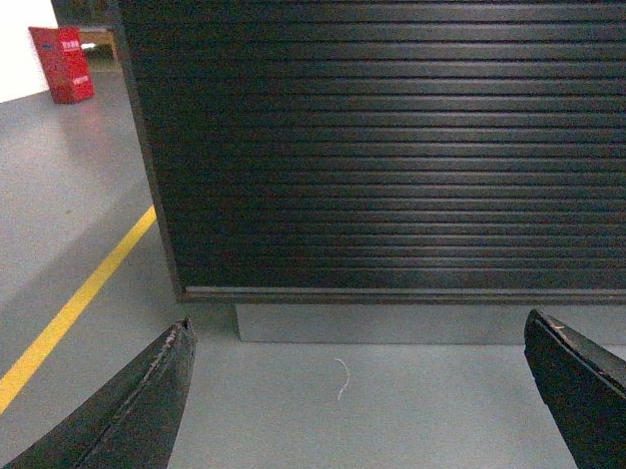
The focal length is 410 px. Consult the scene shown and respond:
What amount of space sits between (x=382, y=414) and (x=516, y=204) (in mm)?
431

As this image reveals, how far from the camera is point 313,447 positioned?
66.1 cm

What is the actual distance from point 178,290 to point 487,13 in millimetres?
656

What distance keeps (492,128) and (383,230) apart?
0.224 meters

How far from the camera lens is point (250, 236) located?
0.682 m

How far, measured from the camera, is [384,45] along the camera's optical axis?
0.537m

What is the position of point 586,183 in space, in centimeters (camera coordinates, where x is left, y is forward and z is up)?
(-42.9, 61.9, 8.1)

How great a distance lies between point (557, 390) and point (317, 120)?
1.769 ft

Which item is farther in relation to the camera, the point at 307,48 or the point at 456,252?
the point at 456,252

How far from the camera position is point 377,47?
0.538m

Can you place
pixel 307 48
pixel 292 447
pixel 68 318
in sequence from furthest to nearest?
pixel 68 318, pixel 292 447, pixel 307 48

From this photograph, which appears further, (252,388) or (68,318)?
(68,318)

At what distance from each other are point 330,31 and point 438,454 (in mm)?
666

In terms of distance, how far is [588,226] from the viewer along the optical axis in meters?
0.652

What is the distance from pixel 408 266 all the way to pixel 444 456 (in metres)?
0.318

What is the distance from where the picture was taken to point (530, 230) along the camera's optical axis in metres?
0.660

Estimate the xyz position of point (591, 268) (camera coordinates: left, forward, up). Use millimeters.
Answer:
(-491, 690, -61)

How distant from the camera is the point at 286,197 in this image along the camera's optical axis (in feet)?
2.113

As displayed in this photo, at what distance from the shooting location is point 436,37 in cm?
53.1

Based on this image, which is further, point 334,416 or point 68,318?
point 68,318

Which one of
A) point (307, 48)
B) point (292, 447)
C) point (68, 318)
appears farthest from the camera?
point (68, 318)

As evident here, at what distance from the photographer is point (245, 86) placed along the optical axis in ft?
1.856

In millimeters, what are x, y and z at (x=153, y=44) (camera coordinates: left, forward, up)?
(214, 547, 256)
